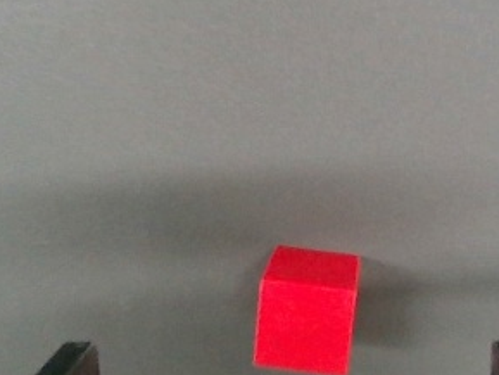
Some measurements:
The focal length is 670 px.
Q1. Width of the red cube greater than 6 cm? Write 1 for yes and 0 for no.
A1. 0

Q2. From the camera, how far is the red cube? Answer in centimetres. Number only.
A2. 22.8

